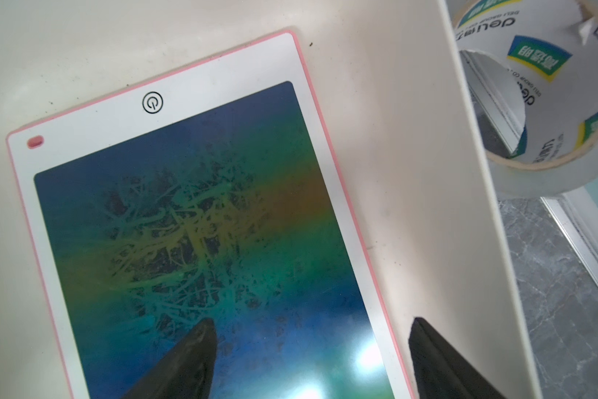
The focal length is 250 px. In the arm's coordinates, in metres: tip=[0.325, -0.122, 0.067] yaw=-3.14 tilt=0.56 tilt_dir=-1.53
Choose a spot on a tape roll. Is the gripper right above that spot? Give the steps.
Tape roll: pixel (561, 81)
Where the gripper would land: (317, 297)
Offset right in the picture ≈ 0.132 m
Offset up in the picture ≈ 0.114 m
Picture right, in the arm's axes = (cos(yaw), sin(yaw)) = (cos(-3.14), sin(-3.14)) = (-1.000, -0.002)
Picture up, in the arm's axes = (-sin(yaw), cos(yaw)) = (0.002, -1.000)
Move = offset right × picture right + offset up × picture up = 0.132 × (-1.000, -0.002) + 0.114 × (0.002, -1.000) = (-0.132, -0.114) m
Target = tip + move = (0.325, -0.122) + (-0.132, -0.114) = (0.193, -0.236) m
Distance to move = √((-0.132)² + (-0.114)²) = 0.174 m
Lined up (within 0.02 m)? 0.174 ≥ 0.02, so no
